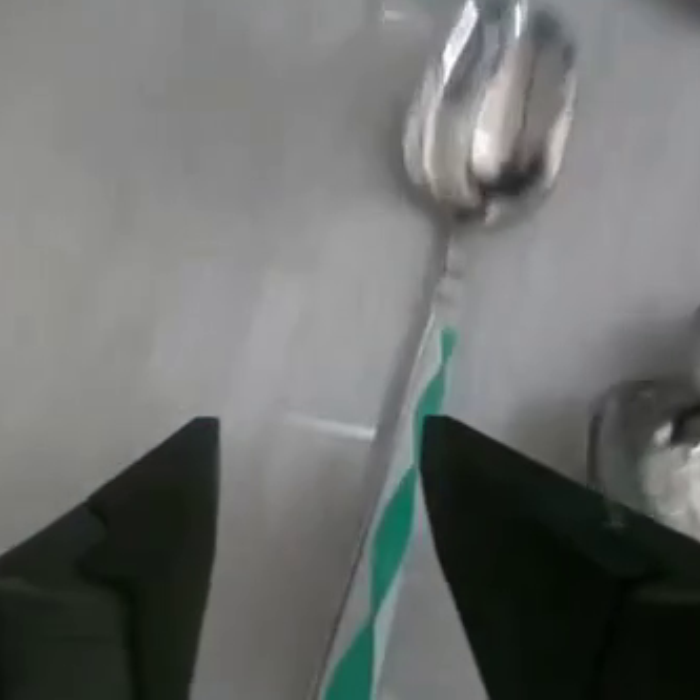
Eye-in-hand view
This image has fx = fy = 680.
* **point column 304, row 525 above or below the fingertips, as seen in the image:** below
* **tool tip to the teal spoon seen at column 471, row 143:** 3 inches
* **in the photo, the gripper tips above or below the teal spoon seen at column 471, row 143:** below
